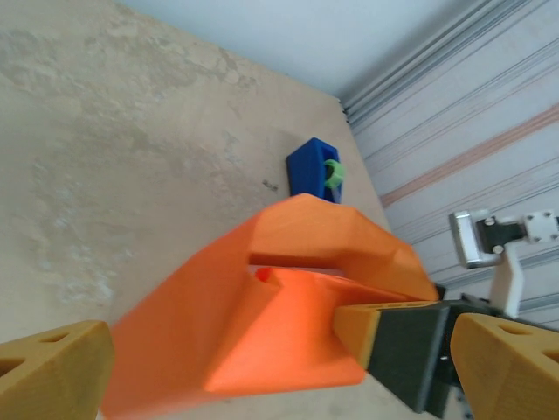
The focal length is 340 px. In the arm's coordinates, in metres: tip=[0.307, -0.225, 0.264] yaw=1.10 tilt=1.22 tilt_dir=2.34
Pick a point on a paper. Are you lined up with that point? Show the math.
Paper: pixel (261, 324)
Going straight down, the gripper lands at: (51, 409)
Error right in the picture ~ 0.053 m
Error up in the picture ~ 0.031 m
Picture right, in the arm's axes = (cos(yaw), sin(yaw)) = (cos(1.10), sin(1.10)) = (0.454, 0.891)
Picture up, in the arm's axes = (-sin(yaw), cos(yaw)) = (-0.891, 0.454)
Move = error right * picture right + error up * picture up = 0.053 * (0.454, 0.891) + 0.031 * (-0.891, 0.454) = (-0.004, 0.061) m
New position = tip + move = (0.307, -0.225) + (-0.004, 0.061) = (0.303, -0.164) m
Distance to move = sqrt((-0.004)**2 + 0.061**2) = 0.061 m
Lined up (within 0.02 m)? 0.061 >= 0.02, so no
